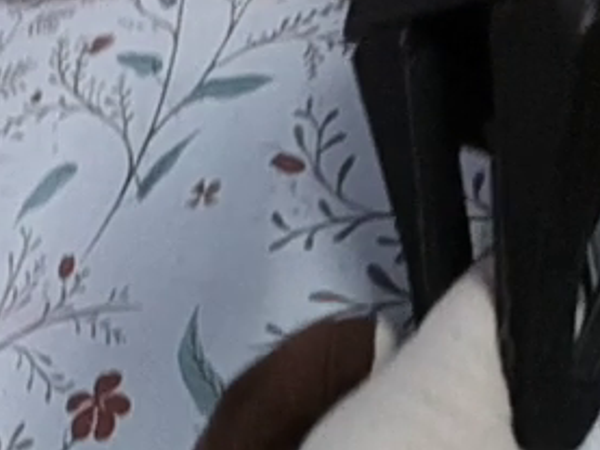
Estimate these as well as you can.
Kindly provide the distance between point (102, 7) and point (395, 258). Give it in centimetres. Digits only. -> 17.8
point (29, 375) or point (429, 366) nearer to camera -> point (429, 366)
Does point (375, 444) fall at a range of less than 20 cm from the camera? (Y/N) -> Y
